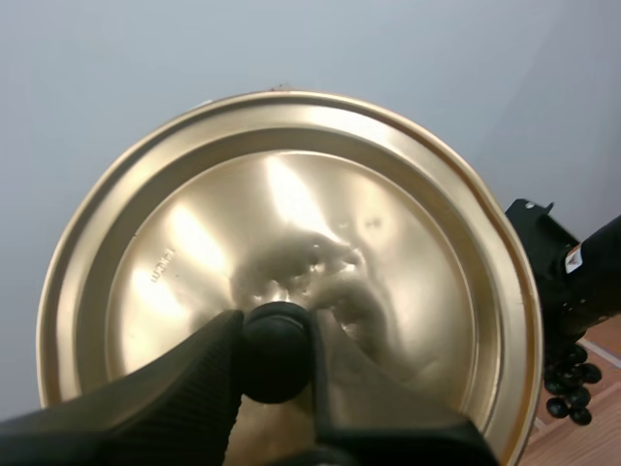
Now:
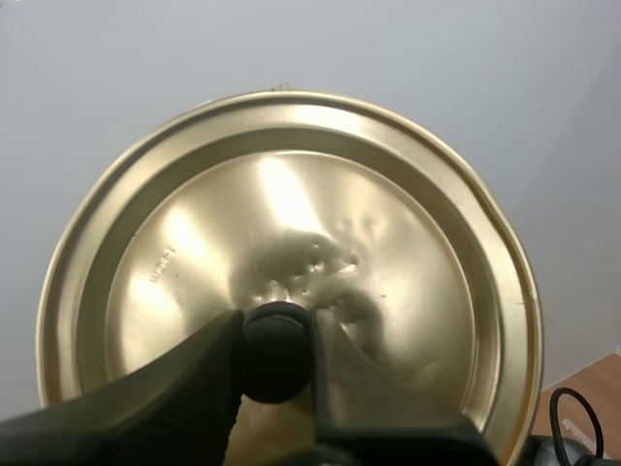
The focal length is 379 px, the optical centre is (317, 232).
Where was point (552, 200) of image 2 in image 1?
[499, 171]
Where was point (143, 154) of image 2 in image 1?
moved
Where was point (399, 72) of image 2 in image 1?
[345, 20]
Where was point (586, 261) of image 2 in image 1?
hidden
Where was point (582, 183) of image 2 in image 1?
[528, 154]
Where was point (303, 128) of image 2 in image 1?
moved
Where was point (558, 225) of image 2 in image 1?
[504, 198]
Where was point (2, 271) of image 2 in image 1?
out of view
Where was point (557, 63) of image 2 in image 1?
[509, 26]
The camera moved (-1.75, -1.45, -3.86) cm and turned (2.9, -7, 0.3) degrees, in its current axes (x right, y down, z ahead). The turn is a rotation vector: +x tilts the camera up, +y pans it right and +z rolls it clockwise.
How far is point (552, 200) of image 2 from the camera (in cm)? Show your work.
Match in image 1: (499, 171)
Lens distortion: small
Corrected for the turn = (499, 171) rotated by (-2.9, 7, -0.3) degrees = (558, 186)
Disparity in y = 186 - 200 = -14 px
Pixels from centre = 186 - 232 = -46 px
Depth = (focal length · move down - pixels from centre · move ahead) / disparity = (379 · (-1.45) - (-46) · (-3.86)) / (-14) = (-549.55 - 177.56) / (-14) = -727.11 / (-14) = 51.9 cm
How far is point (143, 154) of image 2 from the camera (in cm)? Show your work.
Match in image 1: it moved, so can't triangulate
Depth ≈ 13.6 cm
